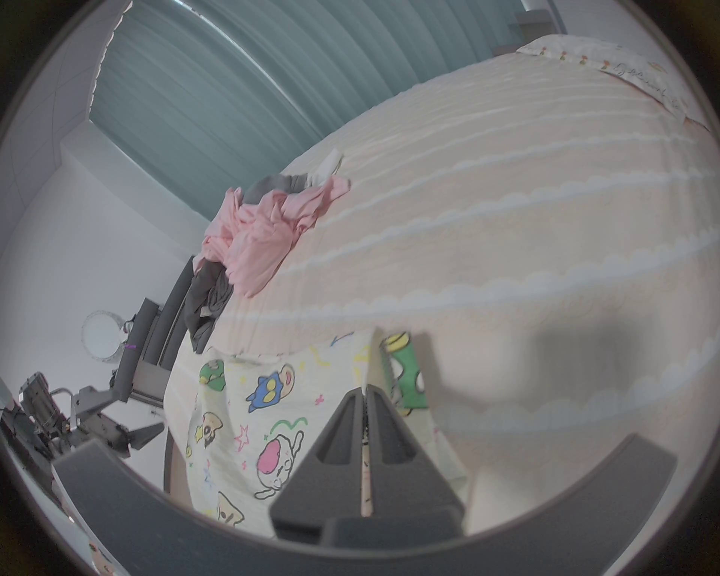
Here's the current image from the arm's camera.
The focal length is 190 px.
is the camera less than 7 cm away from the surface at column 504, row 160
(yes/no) No.
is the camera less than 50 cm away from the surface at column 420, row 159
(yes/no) Yes.
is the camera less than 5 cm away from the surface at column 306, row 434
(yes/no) No.
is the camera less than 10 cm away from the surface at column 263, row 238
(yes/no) No.
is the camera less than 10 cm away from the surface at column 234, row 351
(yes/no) No.
